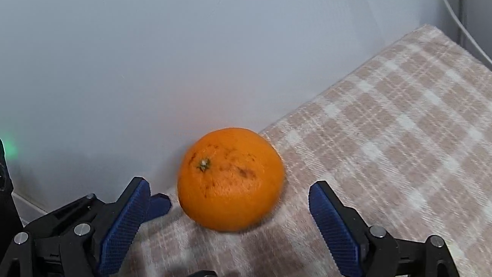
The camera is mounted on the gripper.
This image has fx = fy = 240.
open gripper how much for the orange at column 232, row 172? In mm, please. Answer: Approx. 67 millimetres.
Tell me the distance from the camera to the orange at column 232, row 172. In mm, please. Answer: Approx. 127 millimetres.
